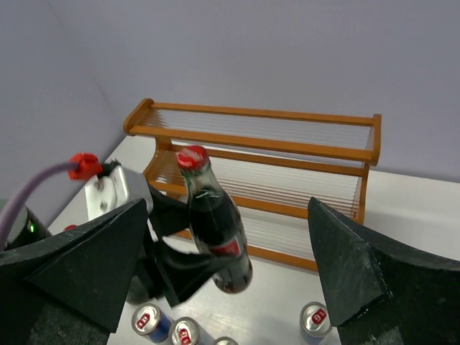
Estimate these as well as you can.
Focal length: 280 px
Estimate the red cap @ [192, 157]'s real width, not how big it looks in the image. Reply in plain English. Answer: Roughly 2.5 cm.
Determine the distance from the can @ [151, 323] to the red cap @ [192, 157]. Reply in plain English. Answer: 38.3 cm or so.
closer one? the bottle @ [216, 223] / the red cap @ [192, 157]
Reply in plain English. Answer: The red cap.
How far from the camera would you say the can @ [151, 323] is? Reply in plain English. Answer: 48.2 cm or so.
